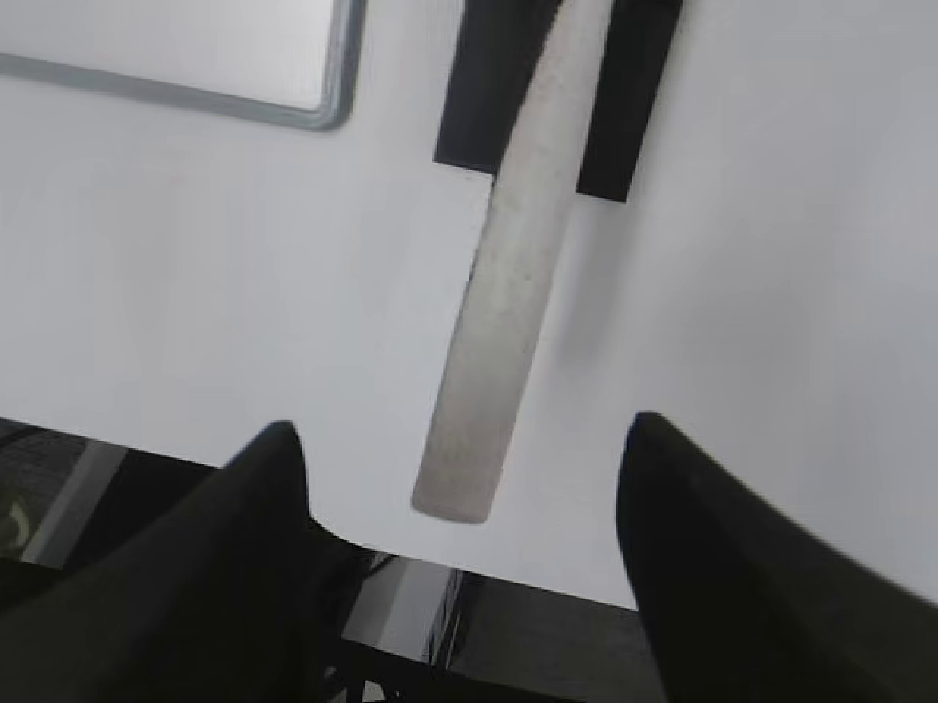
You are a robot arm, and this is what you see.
**How far does the handle located at (513, 279) sit from the gripper fingertips in centimetres? No need to be exact. Number only.**
5

